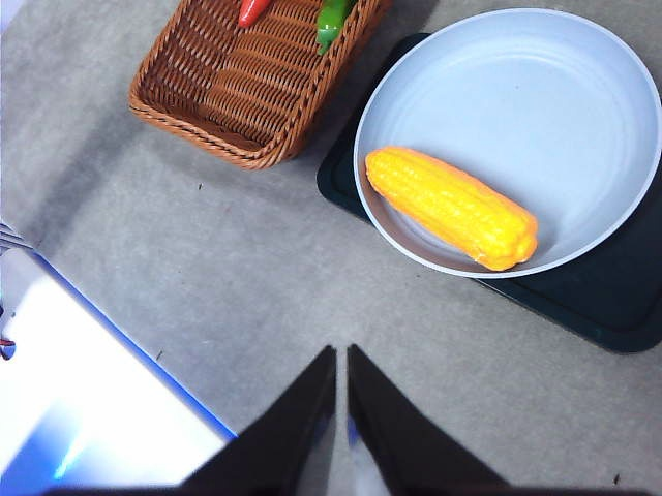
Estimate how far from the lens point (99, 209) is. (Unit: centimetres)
approx. 49 centimetres
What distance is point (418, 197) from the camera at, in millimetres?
approx. 315 millimetres
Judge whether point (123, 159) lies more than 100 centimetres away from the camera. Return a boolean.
false
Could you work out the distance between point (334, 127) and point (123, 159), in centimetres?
approx. 24 centimetres
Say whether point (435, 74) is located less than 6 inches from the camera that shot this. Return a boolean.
false
